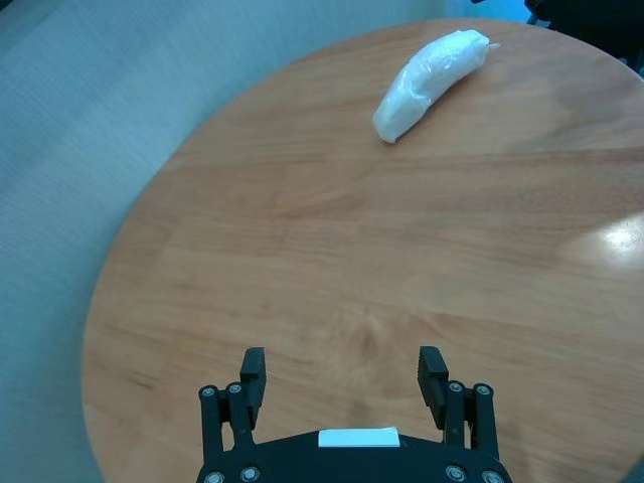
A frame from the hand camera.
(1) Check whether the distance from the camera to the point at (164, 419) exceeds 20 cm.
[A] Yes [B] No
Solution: A
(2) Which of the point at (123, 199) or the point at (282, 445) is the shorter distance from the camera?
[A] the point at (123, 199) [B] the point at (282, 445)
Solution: B
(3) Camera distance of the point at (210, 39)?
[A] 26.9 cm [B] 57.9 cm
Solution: B
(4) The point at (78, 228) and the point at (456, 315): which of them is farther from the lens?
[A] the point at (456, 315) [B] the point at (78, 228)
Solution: B
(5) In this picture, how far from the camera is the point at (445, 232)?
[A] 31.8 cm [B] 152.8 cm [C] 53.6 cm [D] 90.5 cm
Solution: A
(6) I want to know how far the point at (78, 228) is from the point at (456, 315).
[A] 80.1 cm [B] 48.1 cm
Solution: B
